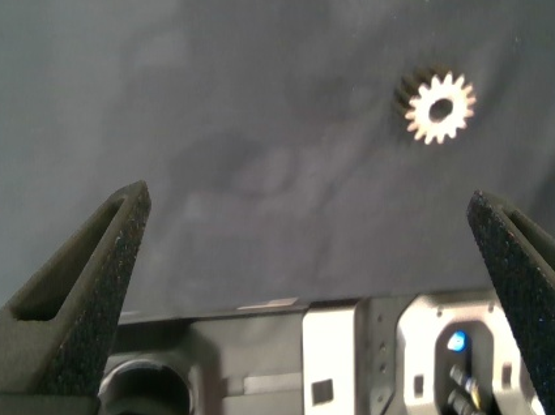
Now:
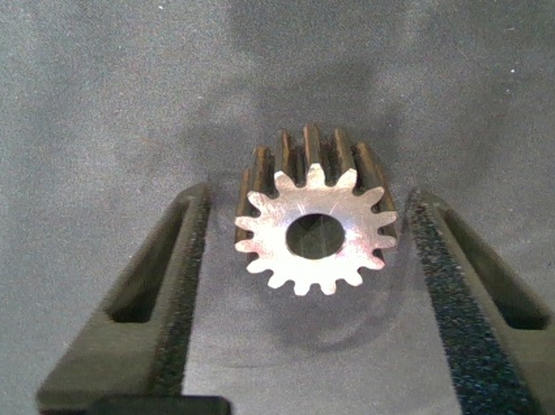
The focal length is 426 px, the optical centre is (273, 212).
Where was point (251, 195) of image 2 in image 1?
[422, 86]
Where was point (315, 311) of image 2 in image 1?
[411, 171]
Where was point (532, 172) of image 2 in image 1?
[522, 88]
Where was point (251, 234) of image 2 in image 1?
[414, 107]
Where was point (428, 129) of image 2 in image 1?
[481, 66]
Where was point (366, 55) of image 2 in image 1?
[461, 30]
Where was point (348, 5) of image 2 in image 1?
[457, 8]
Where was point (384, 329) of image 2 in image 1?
[444, 183]
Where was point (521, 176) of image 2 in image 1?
[518, 90]
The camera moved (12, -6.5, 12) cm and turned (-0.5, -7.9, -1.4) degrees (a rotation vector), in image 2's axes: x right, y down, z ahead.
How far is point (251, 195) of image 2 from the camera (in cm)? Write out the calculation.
Match in image 1: (422, 86)
Lens distortion: small
Corrected for the turn = (422, 86) rotated by (0.5, 7.9, 1.4) degrees = (496, 79)
Disparity in x = 496 − 251 = 245 px
Pixels from centre = 496 − 273 = 223 px
Depth = (focal length × move right − pixels from centre × move ahead) / disparity = (426 × 12 − 223 × 12) / 245 = (5112 − 2676) / 245 = 2436 / 245 = 9.9 cm
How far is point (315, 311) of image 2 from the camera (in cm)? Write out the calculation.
Match in image 1: (411, 171)
Lens distortion: small
Corrected for the turn = (411, 171) rotated by (0.5, 7.9, 1.4) degrees = (481, 169)
Disparity in x = 481 − 315 = 166 px
Pixels from centre = 481 − 273 = 208 px
Depth = (focal length × move right − pixels from centre × move ahead) / disparity = (426 × 12 − 208 × 12) / 166 = (5112 − 2496) / 166 = 2616 / 166 = 15.8 cm
